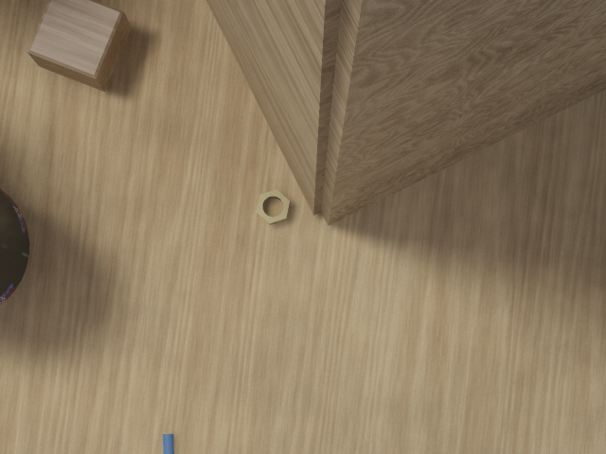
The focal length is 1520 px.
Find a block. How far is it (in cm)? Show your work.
Position in the image: (80, 41)
Edges: (40, 22), (119, 54)
Size in the image = √((119 − 40)² + (54 − 22)²) = 85 px
True size ≈ 3.6 cm
Depth = focal length × true size ÷ size in the image = 1520 × 3.6 ÷ 85 = 64.4 cm
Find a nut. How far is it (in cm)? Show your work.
Position in the image: (270, 196)
Edges: (256, 212), (289, 202)
Size in the image = √((289 − 256)² + (212 − 202)²) = 34 px
True size ≈ 1.4 cm
Depth = focal length × true size ÷ size in the image = 1520 × 1.4 ÷ 34 = 62.6 cm
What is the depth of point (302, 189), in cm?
62.7
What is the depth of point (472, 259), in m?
0.637
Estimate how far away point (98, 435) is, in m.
0.630
